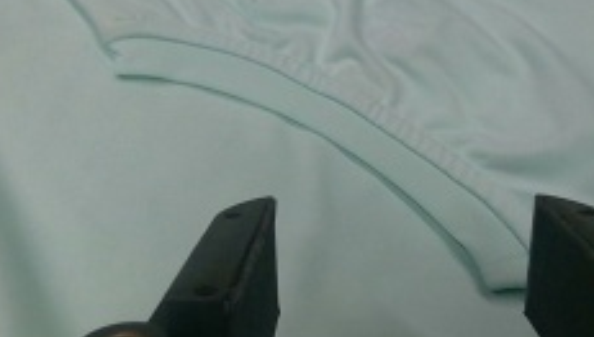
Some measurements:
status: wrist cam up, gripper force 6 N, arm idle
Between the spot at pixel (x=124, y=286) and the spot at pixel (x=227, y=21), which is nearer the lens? the spot at pixel (x=124, y=286)
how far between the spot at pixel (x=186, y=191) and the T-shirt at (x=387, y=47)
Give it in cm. 7.4 centimetres
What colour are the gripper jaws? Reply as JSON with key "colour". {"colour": "black"}
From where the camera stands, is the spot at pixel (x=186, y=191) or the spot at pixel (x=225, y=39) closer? the spot at pixel (x=186, y=191)
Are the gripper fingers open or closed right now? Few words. Open, with a gap between
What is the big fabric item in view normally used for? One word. Wearing
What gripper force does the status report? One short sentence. The gripper force is 6 N.
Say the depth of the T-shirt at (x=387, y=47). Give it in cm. 17.1 centimetres
